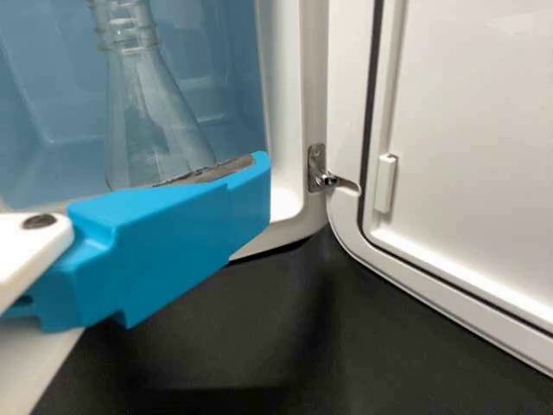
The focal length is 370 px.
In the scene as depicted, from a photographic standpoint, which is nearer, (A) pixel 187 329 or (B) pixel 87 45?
(A) pixel 187 329

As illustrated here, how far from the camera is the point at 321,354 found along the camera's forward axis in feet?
0.66

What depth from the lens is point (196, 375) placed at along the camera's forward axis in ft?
0.65

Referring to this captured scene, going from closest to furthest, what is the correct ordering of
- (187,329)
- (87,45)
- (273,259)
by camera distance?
(187,329), (273,259), (87,45)

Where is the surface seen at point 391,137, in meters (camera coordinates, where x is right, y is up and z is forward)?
(0.061, 0.036, 0.195)

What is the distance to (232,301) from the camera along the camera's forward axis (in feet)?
0.78

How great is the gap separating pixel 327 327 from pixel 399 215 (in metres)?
0.07

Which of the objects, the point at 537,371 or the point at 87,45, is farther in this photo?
the point at 87,45

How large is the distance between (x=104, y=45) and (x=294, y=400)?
0.23 metres

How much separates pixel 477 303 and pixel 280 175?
162 millimetres

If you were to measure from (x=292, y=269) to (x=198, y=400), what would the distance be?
0.327 feet

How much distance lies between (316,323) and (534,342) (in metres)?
0.10

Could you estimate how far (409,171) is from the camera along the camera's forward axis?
7.66 inches

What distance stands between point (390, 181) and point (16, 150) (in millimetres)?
334

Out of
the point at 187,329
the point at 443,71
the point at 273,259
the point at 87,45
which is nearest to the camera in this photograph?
the point at 443,71

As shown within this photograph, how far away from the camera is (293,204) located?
267 millimetres

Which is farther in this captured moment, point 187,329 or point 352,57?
point 187,329

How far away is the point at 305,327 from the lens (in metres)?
0.22

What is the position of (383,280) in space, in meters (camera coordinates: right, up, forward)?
(0.069, -0.046, 0.239)

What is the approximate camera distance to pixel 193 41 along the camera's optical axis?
0.38m

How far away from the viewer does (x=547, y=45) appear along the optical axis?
0.13 m

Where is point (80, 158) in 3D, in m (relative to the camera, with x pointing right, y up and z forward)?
(-0.194, 0.050, 0.382)

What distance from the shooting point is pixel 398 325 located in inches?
8.33
